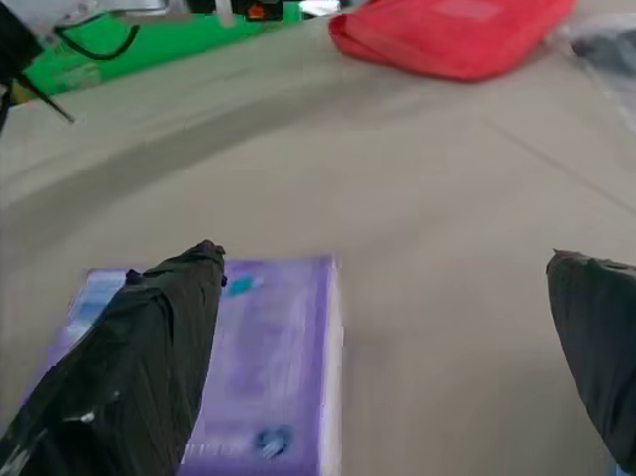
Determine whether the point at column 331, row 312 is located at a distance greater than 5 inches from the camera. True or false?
True.
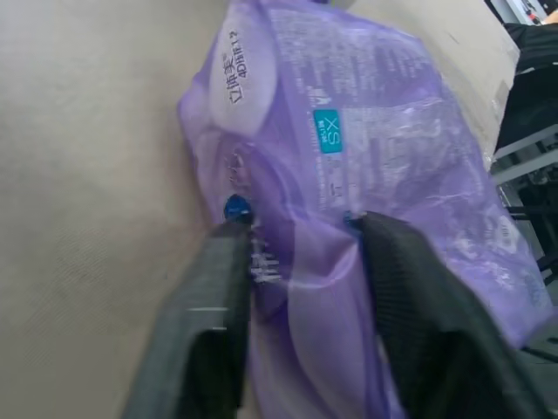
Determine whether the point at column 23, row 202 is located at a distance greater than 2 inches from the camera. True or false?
True.
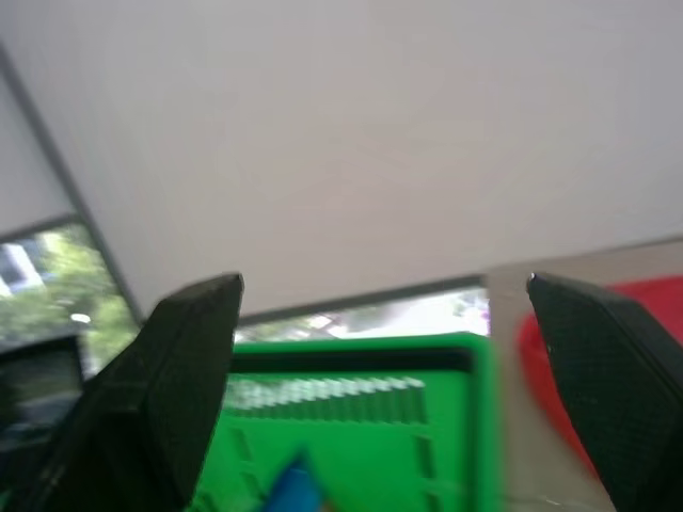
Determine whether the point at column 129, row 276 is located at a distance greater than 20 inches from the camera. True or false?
True.
